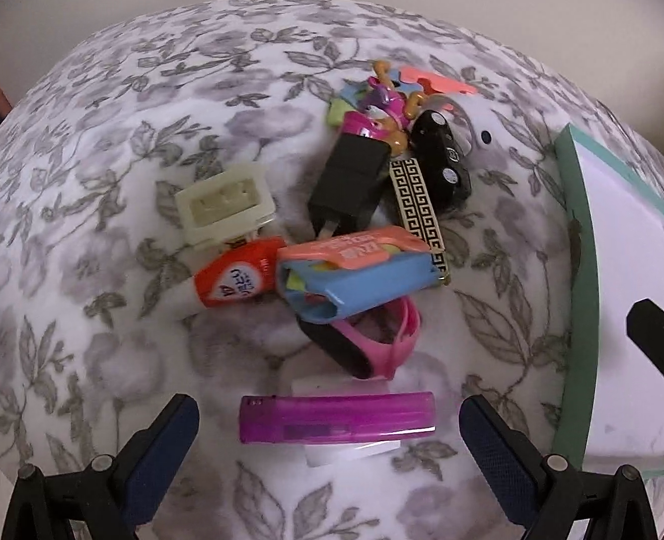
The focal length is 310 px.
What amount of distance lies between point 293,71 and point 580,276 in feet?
0.94

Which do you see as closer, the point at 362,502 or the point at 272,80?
the point at 362,502

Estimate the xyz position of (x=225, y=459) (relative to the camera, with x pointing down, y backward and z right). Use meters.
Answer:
(0.095, -0.129, -0.055)

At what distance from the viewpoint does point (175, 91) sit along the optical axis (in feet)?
0.78

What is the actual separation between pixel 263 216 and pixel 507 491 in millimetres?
158

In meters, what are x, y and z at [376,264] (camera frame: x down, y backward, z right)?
(-0.002, -0.126, 0.018)

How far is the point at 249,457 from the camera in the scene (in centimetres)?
13.0

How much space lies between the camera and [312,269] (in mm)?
116

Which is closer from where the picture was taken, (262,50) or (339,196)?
(339,196)

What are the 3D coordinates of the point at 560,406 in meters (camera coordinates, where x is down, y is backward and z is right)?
(0.081, -0.143, 0.147)

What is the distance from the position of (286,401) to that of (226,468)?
0.06 metres

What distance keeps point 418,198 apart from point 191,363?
0.16 metres

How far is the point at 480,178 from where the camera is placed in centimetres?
20.3

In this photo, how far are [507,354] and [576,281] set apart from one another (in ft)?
0.27

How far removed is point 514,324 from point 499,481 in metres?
0.12

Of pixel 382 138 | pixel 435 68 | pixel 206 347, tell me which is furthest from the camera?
pixel 435 68

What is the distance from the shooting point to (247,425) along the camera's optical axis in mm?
105

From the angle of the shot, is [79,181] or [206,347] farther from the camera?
[79,181]

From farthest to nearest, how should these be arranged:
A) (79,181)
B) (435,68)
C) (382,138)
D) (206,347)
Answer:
(435,68) → (79,181) → (382,138) → (206,347)

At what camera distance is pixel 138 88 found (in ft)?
0.81

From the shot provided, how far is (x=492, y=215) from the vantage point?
0.19 metres

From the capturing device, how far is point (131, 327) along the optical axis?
15.3 cm

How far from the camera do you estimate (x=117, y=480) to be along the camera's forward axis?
4.9 centimetres
